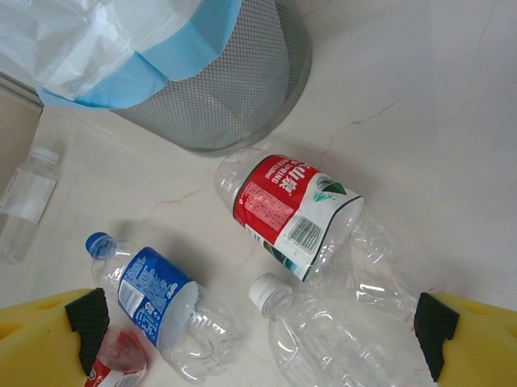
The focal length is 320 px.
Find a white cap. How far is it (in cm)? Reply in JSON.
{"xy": [268, 284], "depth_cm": 26.2}
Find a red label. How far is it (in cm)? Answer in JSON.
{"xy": [270, 197], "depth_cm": 27.2}
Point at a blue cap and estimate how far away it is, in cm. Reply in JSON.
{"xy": [98, 235], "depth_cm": 38.2}
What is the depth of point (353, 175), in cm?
28.9
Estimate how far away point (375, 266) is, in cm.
25.5
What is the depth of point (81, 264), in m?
0.444
